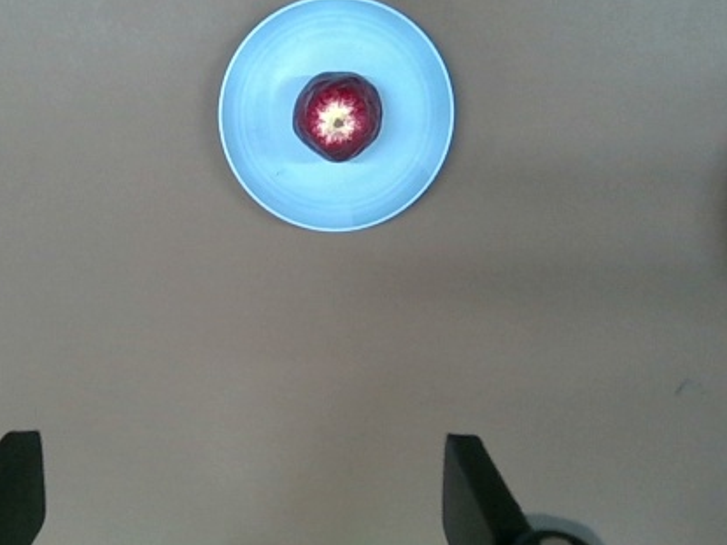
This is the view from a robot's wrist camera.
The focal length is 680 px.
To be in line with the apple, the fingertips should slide 5 centimeters right.
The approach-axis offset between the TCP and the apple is 37 centimeters.
